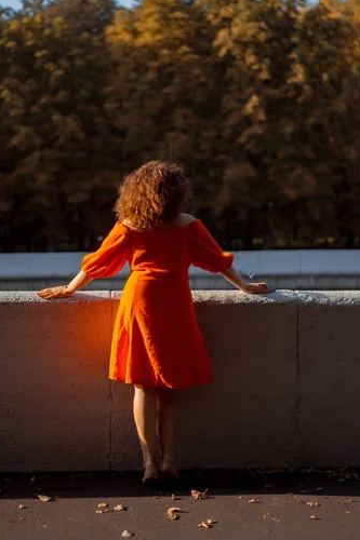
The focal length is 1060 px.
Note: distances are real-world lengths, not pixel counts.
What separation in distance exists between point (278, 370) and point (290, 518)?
1.15 metres

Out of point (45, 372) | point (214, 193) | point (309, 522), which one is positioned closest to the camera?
point (309, 522)

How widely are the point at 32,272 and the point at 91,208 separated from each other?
6036mm

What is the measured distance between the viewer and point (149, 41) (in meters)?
39.5

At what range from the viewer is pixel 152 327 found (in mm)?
5498

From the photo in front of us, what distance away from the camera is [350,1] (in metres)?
47.9

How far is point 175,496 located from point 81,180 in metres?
33.9

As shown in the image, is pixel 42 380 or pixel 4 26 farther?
pixel 4 26

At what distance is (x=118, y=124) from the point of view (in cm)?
3883

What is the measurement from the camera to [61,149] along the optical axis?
39.2m

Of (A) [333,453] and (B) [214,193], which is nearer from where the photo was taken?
(A) [333,453]

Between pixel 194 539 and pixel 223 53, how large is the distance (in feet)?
117

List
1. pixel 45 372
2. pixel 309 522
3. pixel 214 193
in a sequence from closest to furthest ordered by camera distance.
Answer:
pixel 309 522 → pixel 45 372 → pixel 214 193

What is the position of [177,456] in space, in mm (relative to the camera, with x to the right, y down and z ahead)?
(-12, 1035, 5931)

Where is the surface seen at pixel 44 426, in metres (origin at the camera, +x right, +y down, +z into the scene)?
(-0.74, 0.86, 5.88)

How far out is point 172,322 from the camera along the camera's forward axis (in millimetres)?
5526

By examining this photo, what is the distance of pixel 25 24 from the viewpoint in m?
40.7

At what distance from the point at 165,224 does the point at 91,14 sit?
54738 millimetres

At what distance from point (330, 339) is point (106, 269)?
4.31 ft

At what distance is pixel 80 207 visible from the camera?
131 feet

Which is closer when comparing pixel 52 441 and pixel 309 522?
pixel 309 522

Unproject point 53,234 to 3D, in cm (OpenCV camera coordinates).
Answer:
(-498, -138, 4185)

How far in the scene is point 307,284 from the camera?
35.0 metres
